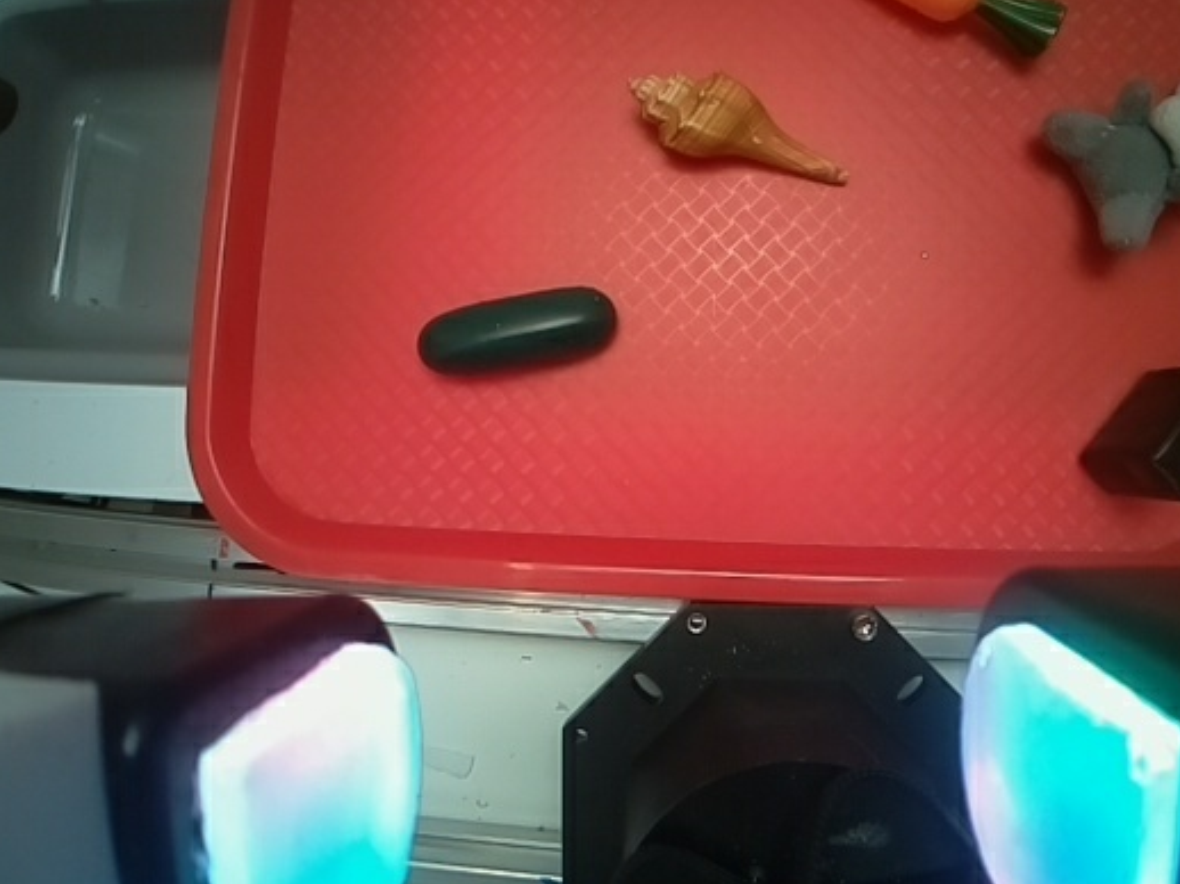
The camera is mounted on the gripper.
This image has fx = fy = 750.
Input: On the screen, to get to the seashell, which vertical direction does the dark blue pebble need to take?
Output: up
Input: Hey, how would you shift the black box seen at (x=1178, y=429) so it ends up where the dark blue pebble seen at (x=520, y=333) is? Use the camera's left/right, up/down and forward/back. Measure in inches.
Output: 9 inches left, 1 inch up, 1 inch forward
Input: is the seashell left or right of the grey plush mouse in this picture?
Output: left
Input: Is the dark blue pebble slimmer than 2 inches?
Output: yep
